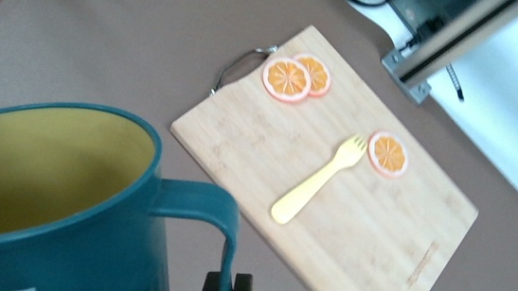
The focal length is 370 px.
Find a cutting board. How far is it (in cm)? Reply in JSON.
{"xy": [372, 242], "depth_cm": 41.1}
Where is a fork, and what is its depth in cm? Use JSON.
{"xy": [353, 147], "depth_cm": 42.9}
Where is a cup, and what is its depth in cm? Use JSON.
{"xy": [61, 199], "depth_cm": 15.1}
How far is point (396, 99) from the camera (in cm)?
50.4
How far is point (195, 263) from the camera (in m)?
0.360
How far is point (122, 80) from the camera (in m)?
0.389
